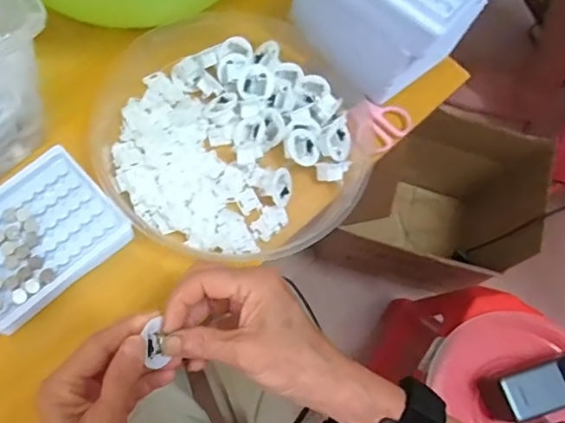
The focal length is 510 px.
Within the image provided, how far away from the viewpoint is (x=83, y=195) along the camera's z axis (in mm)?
403

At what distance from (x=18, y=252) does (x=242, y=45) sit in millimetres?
273

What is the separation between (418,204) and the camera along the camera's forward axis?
1054mm

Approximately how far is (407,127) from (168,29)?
0.247m

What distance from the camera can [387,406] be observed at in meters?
0.308

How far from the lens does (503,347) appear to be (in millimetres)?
687

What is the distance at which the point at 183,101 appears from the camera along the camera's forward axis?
47.3 cm

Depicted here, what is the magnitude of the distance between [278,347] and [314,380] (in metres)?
0.028

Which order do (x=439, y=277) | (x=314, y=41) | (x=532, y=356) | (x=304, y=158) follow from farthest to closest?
(x=439, y=277) → (x=532, y=356) → (x=314, y=41) → (x=304, y=158)

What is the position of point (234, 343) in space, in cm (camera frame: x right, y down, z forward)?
(-3.0, 7.9, 29.8)

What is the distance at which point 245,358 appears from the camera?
29.8 cm

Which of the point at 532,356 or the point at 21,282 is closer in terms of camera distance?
the point at 21,282

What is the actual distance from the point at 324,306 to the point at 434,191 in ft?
1.051

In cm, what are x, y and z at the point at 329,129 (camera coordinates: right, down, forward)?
(3.7, -6.9, 46.7)

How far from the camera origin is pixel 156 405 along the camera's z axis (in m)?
0.418

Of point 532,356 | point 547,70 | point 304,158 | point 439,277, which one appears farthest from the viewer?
point 547,70

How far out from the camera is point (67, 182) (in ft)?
1.329

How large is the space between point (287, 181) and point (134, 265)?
0.150m

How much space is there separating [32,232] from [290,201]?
0.222m

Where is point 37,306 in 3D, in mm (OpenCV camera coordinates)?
(-188, 73, 365)

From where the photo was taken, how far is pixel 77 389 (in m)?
0.277

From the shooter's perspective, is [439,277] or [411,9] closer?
[411,9]

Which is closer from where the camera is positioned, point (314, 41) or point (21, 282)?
point (21, 282)
